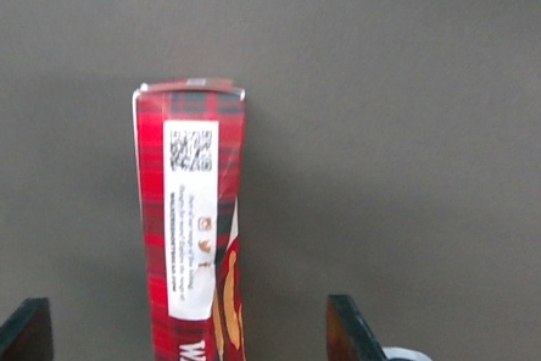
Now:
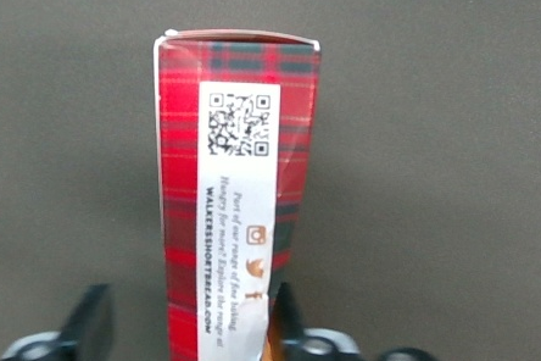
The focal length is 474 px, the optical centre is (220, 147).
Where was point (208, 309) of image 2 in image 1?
[174, 275]
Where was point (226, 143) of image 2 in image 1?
[182, 162]
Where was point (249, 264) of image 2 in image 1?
[200, 243]
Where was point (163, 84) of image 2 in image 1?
[139, 123]
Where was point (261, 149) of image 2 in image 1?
[206, 166]
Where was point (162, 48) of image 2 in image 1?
[137, 99]
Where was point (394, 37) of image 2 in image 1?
[328, 67]
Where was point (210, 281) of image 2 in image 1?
[174, 256]
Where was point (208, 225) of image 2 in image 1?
[172, 218]
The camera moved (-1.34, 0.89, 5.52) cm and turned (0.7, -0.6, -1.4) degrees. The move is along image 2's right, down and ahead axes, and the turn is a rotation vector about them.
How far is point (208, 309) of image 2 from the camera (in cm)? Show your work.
Match in image 1: (174, 275)
Lens distortion: small
With the camera's turn undone = (174, 275) rotated by (-0.7, 0.6, 1.4) degrees = (176, 280)
Parallax in x = 176 - 208 = -32 px
Pixels from centre = 176 - 220 = -44 px
Depth = (focal length · move right - pixels from centre · move ahead) / parallax = (474 · (-1.34) - (-44) · 5.52) / (-32) = (-635.16 - (-242.88)) / (-32) = -392.28 / (-32) = 12.3 cm
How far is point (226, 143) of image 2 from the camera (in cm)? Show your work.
Match in image 1: (182, 162)
Lens distortion: small
With the camera's turn undone = (182, 162) rotated by (-0.7, 0.6, 1.4) degrees = (187, 167)
Parallax in x = 187 - 226 = -39 px
Pixels from centre = 187 - 220 = -33 px
Depth = (focal length · move right - pixels from centre · move ahead) / parallax = (474 · (-1.34) - (-33) · 5.52) / (-39) = (-635.16 - (-182.16)) / (-39) = -453 / (-39) = 11.6 cm
